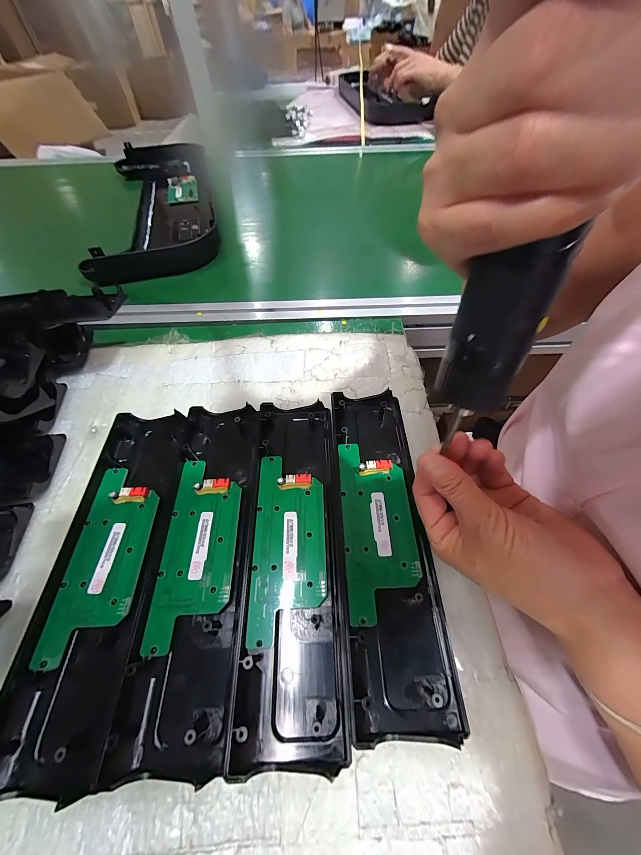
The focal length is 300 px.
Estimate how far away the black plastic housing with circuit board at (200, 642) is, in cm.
22.8
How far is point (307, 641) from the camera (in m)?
0.223
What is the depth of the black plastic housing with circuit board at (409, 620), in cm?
23.2
